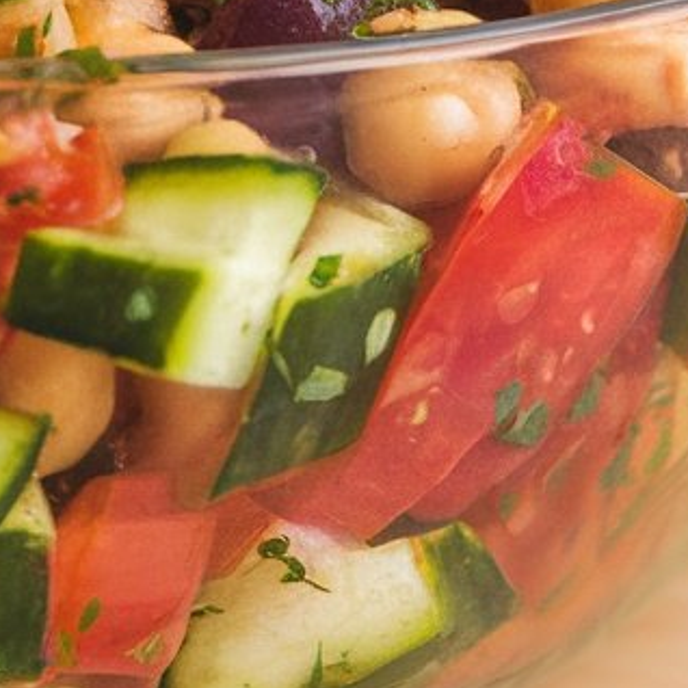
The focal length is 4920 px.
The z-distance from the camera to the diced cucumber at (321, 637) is 35 centimeters.
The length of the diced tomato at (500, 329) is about 3 centimeters.
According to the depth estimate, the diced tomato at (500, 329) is 34 centimeters from the camera.
